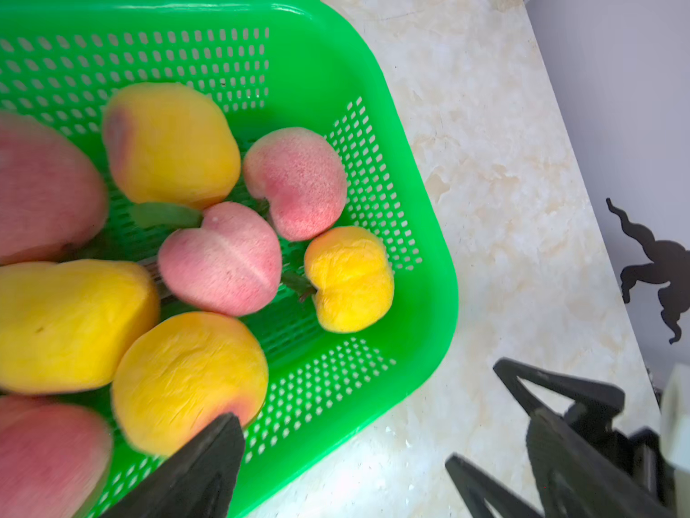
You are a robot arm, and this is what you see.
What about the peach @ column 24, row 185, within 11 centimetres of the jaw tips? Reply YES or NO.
NO
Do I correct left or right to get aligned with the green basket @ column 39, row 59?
left
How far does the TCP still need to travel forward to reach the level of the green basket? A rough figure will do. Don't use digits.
eleven centimetres
